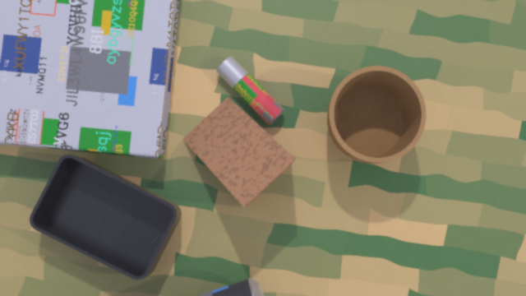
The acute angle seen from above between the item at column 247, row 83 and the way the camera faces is 45°.
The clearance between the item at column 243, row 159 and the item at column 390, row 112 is 3 cm.
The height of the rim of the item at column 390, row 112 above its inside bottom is 4 cm.
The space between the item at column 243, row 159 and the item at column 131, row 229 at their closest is 3 cm.
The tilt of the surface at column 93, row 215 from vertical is 90°.
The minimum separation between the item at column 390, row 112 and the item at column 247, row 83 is 3 cm.
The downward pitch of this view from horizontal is 86°.
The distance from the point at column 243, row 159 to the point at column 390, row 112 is 11 cm.
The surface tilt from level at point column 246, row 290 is 59°.
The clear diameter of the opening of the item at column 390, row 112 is 5 cm.
